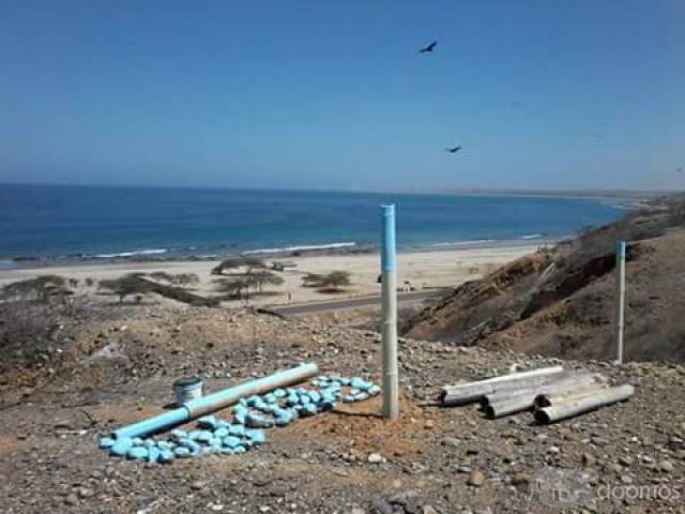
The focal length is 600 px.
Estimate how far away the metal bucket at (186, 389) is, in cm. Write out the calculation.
Endpoints: (172, 388), (204, 388)
Physical size ≈ 28.5 cm
Size in pixels = 204 - 172 = 32 px
Distance from the camera = focal length · physical size / size in pixels = 600 · 28.5 / 32 = 534.4 cm
